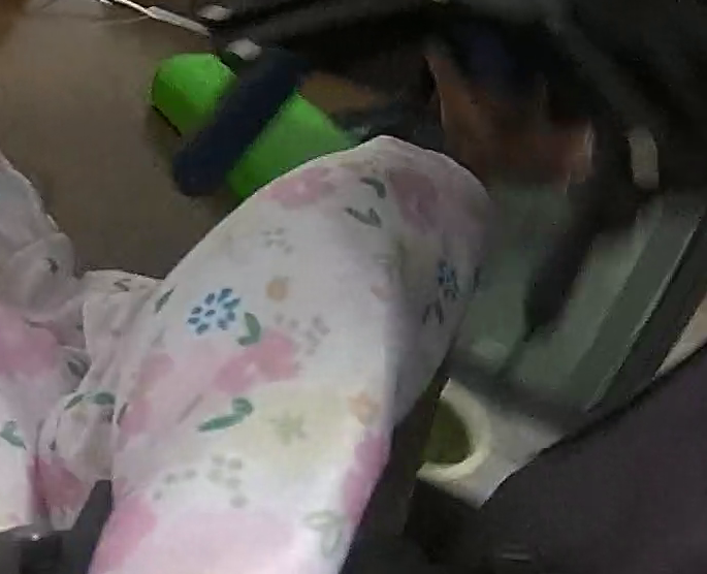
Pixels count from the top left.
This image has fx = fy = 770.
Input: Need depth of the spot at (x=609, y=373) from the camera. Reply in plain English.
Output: From the viewpoint of this photo, the spot at (x=609, y=373) is 159.2 centimetres away.
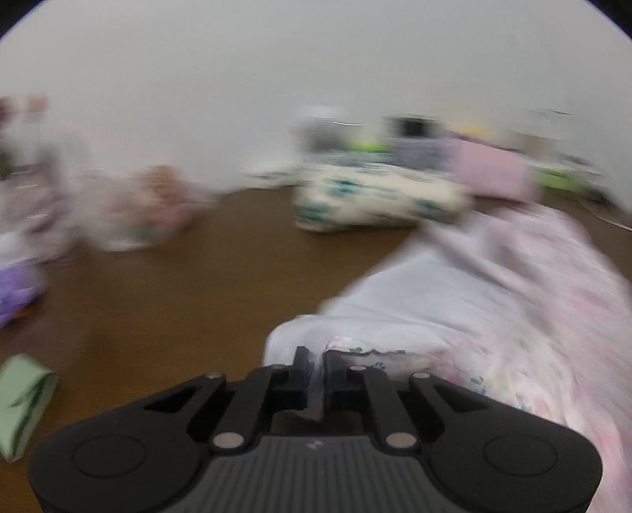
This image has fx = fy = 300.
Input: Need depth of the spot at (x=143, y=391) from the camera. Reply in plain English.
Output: From the viewpoint of this photo, the spot at (x=143, y=391) is 16.9 centimetres away.
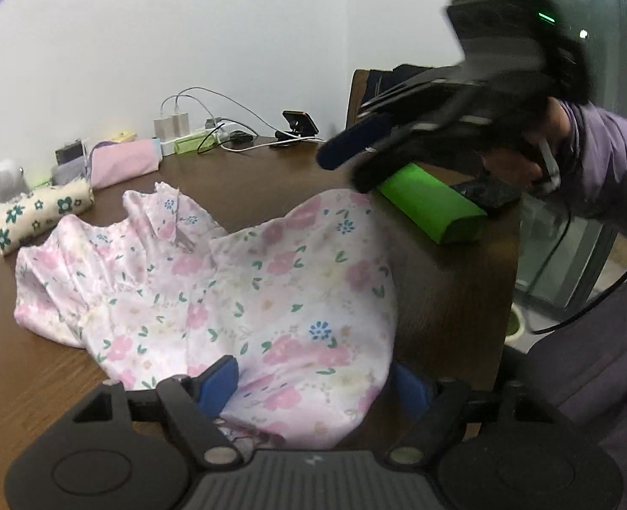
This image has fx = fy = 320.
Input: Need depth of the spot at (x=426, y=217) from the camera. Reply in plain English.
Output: From the viewpoint of this photo, the spot at (x=426, y=217) is 32.1 centimetres away.
